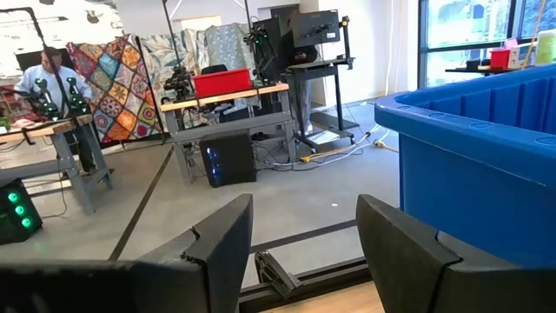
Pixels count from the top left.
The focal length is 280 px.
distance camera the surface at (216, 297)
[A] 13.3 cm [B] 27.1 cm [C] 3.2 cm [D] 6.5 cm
D
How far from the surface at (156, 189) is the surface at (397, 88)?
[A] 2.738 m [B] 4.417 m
B
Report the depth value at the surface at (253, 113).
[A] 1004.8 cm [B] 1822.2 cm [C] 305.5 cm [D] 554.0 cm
C
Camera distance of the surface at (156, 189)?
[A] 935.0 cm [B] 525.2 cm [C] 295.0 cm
C
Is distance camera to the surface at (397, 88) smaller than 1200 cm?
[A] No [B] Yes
B
